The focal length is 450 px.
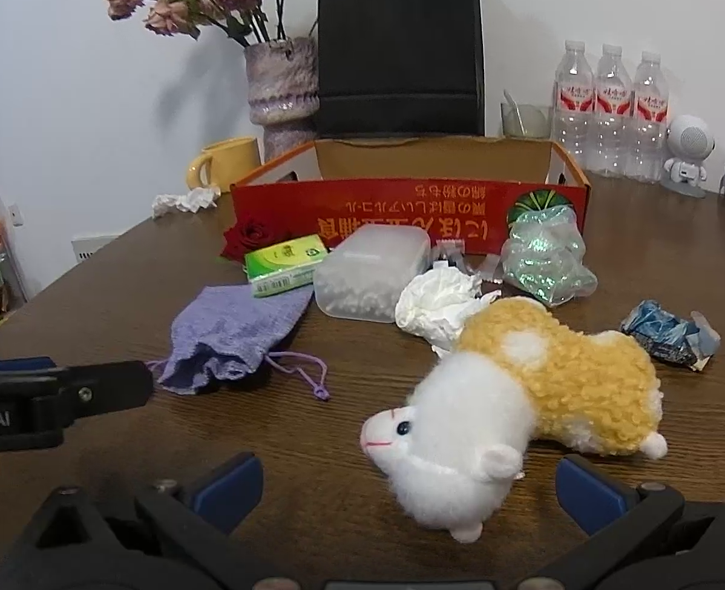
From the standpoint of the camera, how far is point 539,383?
17.3 cm

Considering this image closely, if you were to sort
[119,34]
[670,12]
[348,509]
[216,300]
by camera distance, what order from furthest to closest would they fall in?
[119,34] > [670,12] > [216,300] > [348,509]

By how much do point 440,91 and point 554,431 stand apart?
57.1 cm

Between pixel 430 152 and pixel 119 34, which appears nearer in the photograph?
pixel 430 152

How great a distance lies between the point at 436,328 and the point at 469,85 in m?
0.473

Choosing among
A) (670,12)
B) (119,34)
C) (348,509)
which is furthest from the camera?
(119,34)

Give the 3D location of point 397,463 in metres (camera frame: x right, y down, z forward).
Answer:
(0.012, 0.062, 0.158)

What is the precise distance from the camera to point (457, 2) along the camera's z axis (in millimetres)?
539

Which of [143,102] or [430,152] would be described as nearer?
[430,152]

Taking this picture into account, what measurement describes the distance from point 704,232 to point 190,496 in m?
0.581

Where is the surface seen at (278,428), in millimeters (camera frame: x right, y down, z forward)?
(-46, 70, 230)

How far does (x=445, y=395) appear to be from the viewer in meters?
0.168

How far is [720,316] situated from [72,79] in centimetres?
143.4

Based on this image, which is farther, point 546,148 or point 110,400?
point 546,148

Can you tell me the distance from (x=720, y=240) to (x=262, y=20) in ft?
2.390

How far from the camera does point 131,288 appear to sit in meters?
0.427

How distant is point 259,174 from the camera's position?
469mm

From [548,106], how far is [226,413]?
2.278 feet

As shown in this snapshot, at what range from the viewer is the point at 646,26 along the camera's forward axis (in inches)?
20.96

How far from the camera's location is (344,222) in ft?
1.333

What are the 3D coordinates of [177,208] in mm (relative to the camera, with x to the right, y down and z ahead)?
(-286, -138, 648)

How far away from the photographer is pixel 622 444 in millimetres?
162

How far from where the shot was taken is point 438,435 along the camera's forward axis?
15.7 centimetres
